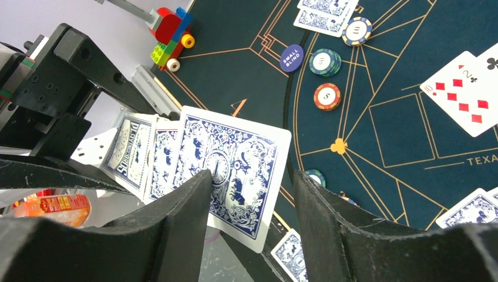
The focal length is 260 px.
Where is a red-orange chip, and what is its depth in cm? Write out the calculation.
Location: (327, 92)
Edge pixels: (315, 90), (339, 102)
Apparent span = √((339 − 315)² + (102 − 90)²) = 27 px
True span ≈ 4.1 cm
Depth = focal length × true span ÷ apparent span = 260 × 4.1 ÷ 27 = 39.5 cm
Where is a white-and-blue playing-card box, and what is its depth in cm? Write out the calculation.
Location: (237, 147)
Edge pixels: (211, 226), (238, 118)
Apparent span = √((238 − 211)² + (226 − 118)²) = 111 px
True span ≈ 6.3 cm
Depth = focal length × true span ÷ apparent span = 260 × 6.3 ÷ 111 = 14.8 cm
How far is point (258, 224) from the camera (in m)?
0.128
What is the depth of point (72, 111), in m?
0.200
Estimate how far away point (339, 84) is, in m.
0.389
